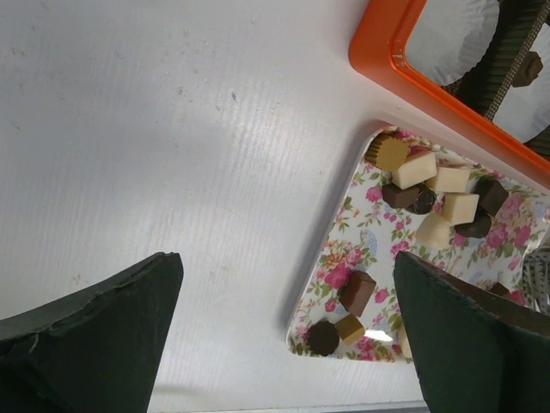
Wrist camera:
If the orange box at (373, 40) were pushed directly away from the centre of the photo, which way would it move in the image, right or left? right
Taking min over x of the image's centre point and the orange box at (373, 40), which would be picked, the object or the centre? the centre
